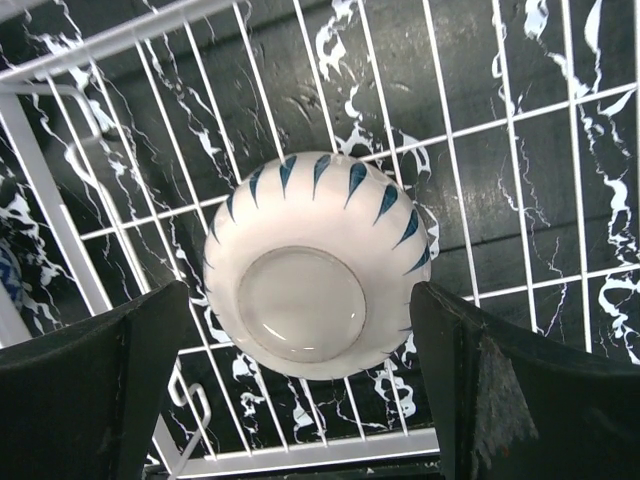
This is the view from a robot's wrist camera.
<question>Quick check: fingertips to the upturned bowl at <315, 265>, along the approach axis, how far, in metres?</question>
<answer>0.006</answer>
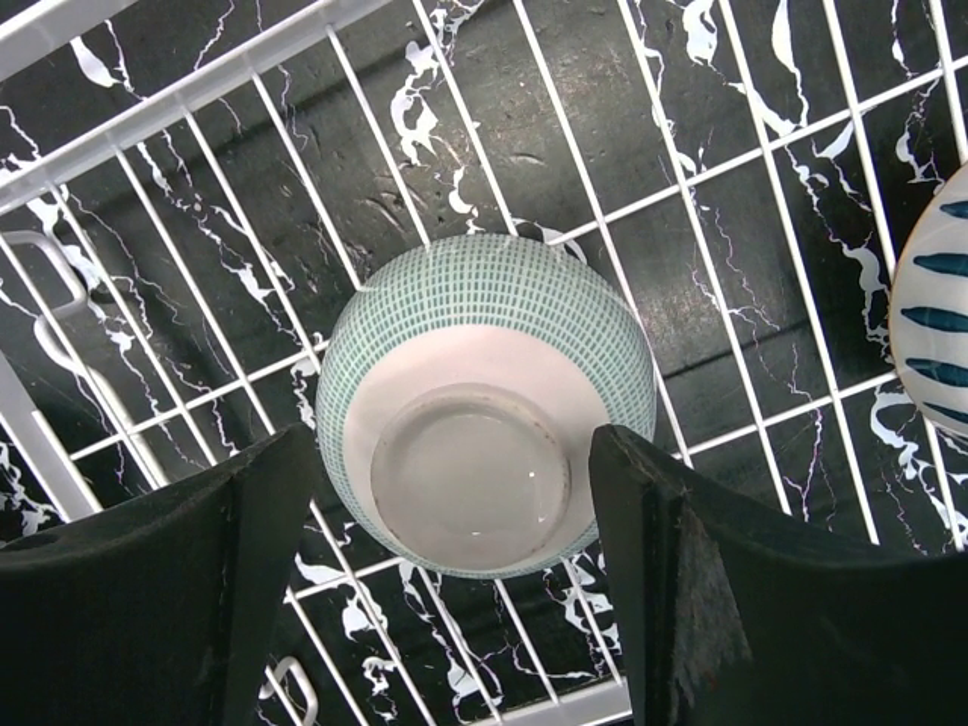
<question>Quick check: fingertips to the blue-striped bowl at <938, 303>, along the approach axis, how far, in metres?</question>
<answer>0.033</answer>
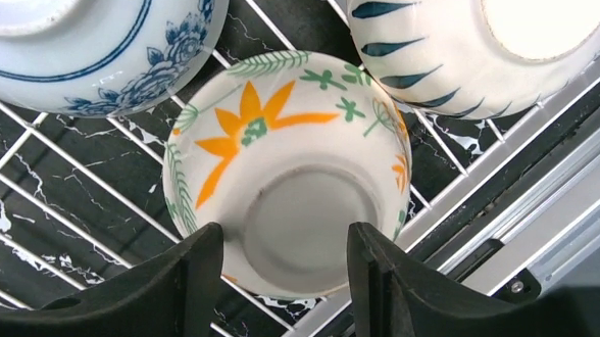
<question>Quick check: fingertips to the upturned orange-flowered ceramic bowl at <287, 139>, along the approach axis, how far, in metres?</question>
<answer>0.019</answer>
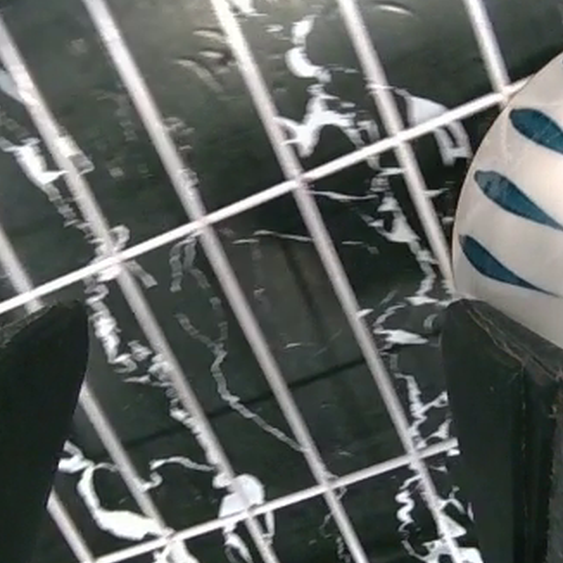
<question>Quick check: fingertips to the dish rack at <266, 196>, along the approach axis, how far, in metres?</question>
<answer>0.064</answer>
